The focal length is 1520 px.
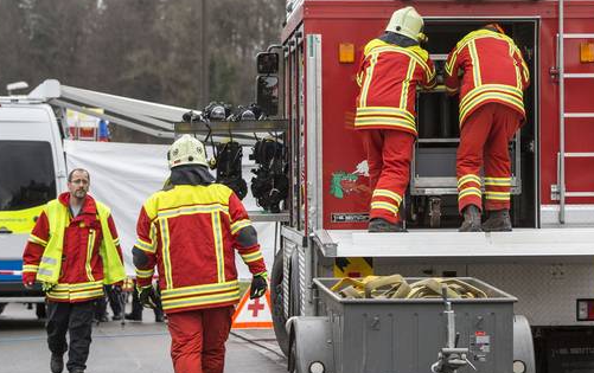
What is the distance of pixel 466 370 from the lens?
8.21 meters

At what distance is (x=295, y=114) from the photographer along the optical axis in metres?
11.7

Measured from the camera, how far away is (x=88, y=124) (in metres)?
29.1

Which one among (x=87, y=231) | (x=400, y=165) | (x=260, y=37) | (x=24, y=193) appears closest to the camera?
(x=400, y=165)

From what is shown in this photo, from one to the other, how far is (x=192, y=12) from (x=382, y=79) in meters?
61.6

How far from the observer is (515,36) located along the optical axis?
11.4 metres

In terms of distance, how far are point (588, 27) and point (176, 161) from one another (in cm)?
327

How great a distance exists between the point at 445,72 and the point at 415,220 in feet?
4.74

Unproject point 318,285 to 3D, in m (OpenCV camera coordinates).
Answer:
(0.13, 0.61, 9.23)

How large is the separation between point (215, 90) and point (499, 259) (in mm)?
56120

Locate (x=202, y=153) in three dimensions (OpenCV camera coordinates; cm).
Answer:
(-59, -21, 946)

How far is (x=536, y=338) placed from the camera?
35.9 feet

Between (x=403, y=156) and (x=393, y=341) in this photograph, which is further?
(x=403, y=156)

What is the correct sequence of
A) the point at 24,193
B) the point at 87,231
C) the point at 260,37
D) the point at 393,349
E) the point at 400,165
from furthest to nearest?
1. the point at 260,37
2. the point at 24,193
3. the point at 87,231
4. the point at 400,165
5. the point at 393,349

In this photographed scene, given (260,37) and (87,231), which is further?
(260,37)

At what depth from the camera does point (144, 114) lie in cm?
1938

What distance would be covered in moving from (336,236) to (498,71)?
61.3 inches

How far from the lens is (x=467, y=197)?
10.3 m

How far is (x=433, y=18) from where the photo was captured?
1073 centimetres

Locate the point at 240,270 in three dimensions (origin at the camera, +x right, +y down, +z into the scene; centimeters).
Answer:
(-80, 118, 2117)

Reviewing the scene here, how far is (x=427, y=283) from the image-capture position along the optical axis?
861 centimetres

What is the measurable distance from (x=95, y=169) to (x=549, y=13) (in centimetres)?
1090
